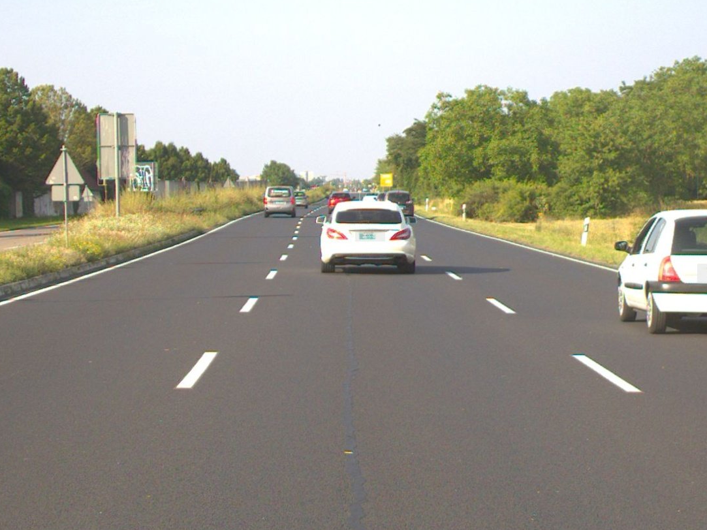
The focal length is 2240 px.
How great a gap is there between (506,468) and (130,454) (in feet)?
7.37

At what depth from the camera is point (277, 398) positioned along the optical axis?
16957mm

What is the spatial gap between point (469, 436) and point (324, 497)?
10.2 ft

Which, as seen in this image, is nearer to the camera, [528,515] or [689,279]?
[528,515]

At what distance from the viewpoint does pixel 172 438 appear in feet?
46.5

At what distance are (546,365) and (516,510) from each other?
926 centimetres

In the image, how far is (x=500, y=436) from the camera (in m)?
14.4

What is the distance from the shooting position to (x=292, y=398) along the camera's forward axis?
1696 centimetres

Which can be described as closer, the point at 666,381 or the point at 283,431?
the point at 283,431

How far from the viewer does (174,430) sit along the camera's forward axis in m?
14.5

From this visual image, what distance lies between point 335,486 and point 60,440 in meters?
2.80

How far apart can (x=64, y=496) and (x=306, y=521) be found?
143cm

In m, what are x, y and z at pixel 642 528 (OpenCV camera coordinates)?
(1.35, 1.22, 10.46)

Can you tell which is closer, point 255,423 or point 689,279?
point 255,423

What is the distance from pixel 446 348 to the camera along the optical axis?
22393 mm

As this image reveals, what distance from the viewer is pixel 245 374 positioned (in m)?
19.0

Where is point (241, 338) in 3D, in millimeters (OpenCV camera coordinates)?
(-1184, 777, 23797)

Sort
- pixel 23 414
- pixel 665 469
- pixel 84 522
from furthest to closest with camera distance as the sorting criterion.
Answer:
pixel 23 414 > pixel 665 469 > pixel 84 522

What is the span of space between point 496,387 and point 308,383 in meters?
1.55

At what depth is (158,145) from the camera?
7826 centimetres

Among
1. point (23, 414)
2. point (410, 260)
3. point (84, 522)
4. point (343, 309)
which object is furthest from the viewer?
point (410, 260)

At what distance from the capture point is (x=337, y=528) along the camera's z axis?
34.5ft

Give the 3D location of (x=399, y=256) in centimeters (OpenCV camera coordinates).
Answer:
(87, -15, 4267)
